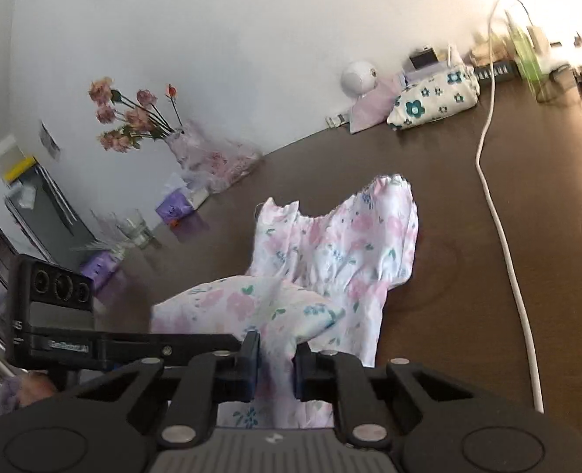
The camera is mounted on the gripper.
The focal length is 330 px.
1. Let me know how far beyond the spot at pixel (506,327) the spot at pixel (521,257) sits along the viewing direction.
1.2 inches.
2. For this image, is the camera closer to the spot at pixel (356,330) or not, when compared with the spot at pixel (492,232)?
Yes.
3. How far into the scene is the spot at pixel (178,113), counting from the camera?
44.8 inches.
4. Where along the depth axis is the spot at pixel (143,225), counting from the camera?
40.0 inches.
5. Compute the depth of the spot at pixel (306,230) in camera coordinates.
10.2 inches.
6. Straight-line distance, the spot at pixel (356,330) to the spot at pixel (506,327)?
3.5 inches.
